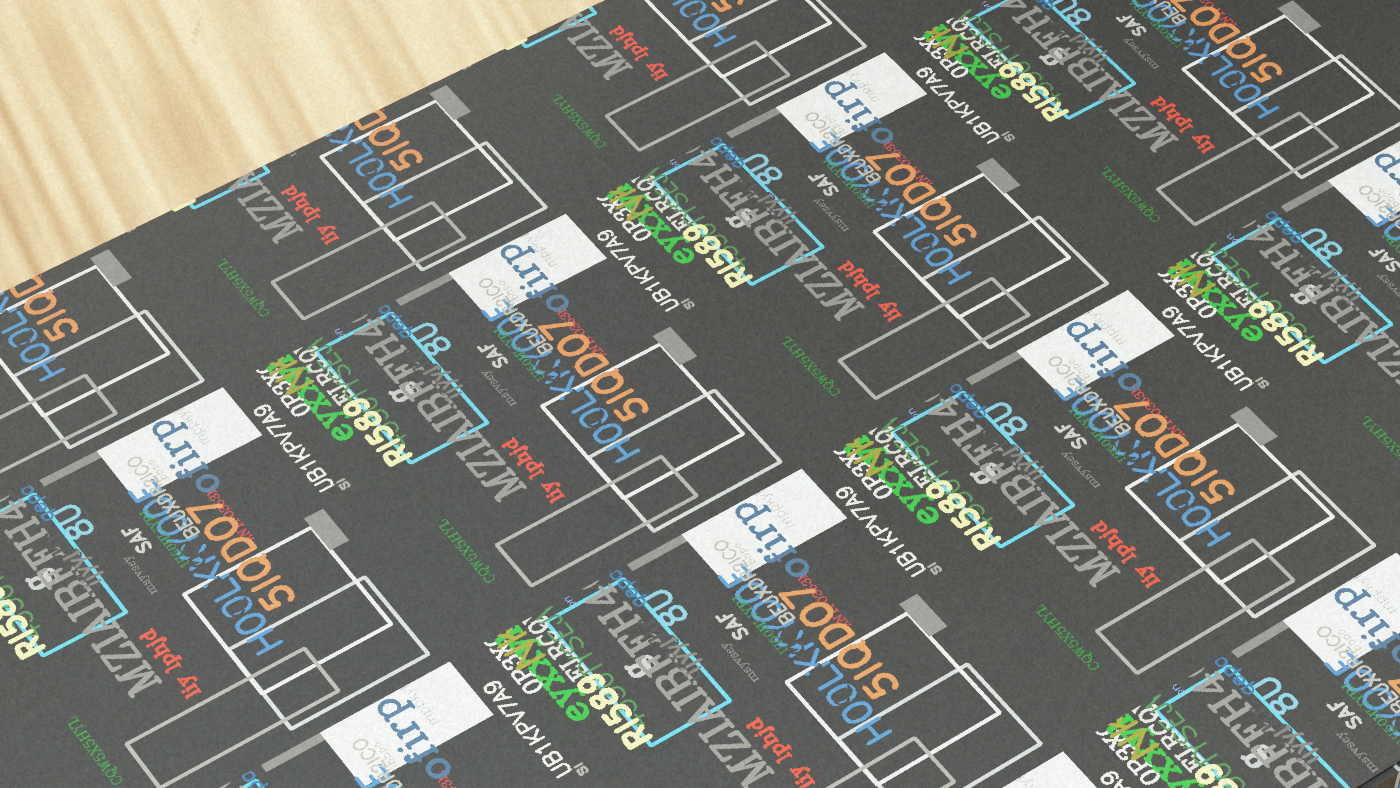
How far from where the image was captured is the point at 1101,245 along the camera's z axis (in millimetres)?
578

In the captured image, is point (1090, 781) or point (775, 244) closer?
point (1090, 781)

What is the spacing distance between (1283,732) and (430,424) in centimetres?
11.8

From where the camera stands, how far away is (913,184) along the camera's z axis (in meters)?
0.585

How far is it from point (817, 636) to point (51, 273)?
11.9cm

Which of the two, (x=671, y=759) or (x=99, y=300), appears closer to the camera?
(x=671, y=759)

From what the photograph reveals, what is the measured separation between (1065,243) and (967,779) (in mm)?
91

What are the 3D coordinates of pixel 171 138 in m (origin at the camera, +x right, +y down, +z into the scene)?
(-0.076, -0.037, 0.609)

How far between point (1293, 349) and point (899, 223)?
0.186ft

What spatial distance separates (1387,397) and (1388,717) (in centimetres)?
5.2

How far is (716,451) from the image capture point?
55.4 centimetres

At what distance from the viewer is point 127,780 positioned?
519 millimetres

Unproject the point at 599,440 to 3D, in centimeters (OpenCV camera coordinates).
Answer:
(-1.3, 0.6, 55.5)

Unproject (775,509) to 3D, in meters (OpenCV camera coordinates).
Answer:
(0.010, 0.015, 0.548)

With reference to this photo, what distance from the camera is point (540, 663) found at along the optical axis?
20.93 inches

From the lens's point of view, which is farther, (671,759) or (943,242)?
(943,242)

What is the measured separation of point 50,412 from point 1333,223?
6.94 inches

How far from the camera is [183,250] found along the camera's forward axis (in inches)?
22.66

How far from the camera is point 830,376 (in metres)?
0.563

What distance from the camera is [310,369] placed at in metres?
0.562

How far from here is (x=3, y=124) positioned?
610 mm
